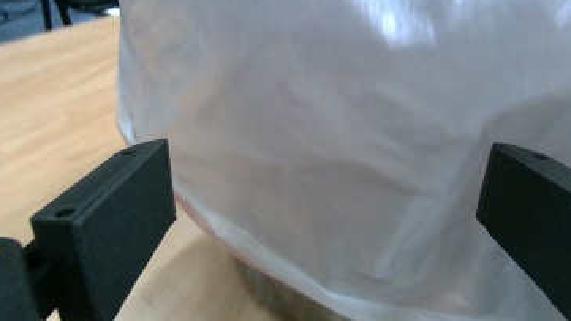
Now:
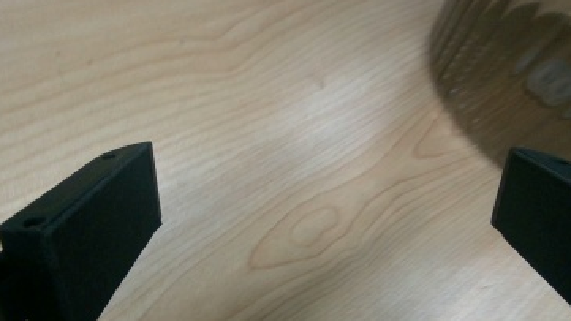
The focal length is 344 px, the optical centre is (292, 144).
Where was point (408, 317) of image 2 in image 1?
out of view
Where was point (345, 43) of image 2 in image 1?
[168, 254]
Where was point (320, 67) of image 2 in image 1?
[148, 285]
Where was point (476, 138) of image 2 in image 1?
[272, 308]
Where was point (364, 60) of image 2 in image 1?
[184, 266]
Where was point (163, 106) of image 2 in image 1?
out of view
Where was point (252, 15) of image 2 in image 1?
hidden
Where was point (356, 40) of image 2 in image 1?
[177, 248]
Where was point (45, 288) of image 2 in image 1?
on the gripper
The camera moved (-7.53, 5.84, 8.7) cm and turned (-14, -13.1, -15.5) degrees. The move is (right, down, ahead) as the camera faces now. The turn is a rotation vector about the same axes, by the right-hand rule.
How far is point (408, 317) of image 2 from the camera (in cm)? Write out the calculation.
Match in image 1: out of view, so can't triangulate
Estimated depth ≈ 13.4 cm
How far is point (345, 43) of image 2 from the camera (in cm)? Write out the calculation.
Match in image 1: (168, 254)
Lens distortion: small
Without the rotation = (168, 254) rotated by (14, 13.1, 15.5) degrees = (242, 140)
Shift in x = 242 − 345 = -103 px
Pixels from centre = 242 − 292 = -50 px
Depth = (focal length × move right − pixels from centre × move ahead) ÷ shift = (344 × (-7.53) − (-50) × 8.7) ÷ (-103) = (-2590.32 − (-435)) ÷ (-103) = -2155.32 ÷ (-103) = 20.9 cm
